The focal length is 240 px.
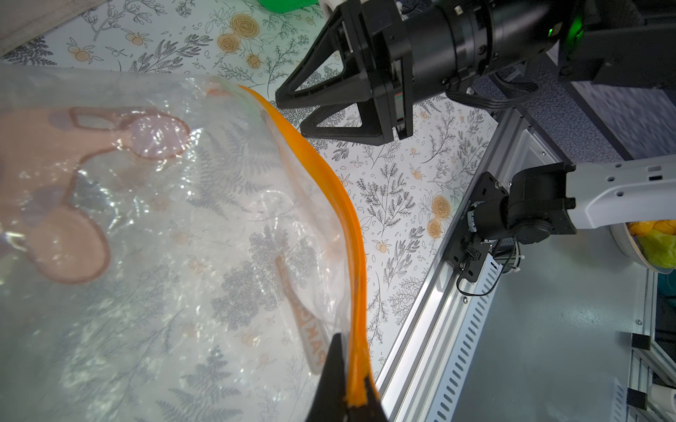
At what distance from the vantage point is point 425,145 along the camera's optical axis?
432 millimetres

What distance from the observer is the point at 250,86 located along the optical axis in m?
0.334

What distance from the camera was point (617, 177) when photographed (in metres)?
0.263

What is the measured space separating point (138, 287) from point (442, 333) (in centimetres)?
39.5

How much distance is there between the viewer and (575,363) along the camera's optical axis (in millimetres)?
448

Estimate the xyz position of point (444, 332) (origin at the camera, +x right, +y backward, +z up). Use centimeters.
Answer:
(15.7, -36.4, -17.7)

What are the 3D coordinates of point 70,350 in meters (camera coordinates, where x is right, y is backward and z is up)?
(-0.250, -0.219, -0.122)

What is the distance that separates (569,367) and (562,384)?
36 millimetres

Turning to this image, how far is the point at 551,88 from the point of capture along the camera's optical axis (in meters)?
0.495

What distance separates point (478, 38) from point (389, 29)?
64 millimetres

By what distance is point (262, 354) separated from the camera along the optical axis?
10.71 inches

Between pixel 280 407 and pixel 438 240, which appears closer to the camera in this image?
pixel 280 407

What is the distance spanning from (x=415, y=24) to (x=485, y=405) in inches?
18.82

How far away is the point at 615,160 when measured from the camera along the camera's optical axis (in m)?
0.517

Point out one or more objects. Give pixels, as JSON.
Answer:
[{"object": "orange zip strip", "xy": [329, 175]}]

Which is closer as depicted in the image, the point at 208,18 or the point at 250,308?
the point at 250,308

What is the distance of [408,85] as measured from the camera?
0.541 ft

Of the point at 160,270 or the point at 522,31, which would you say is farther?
the point at 160,270
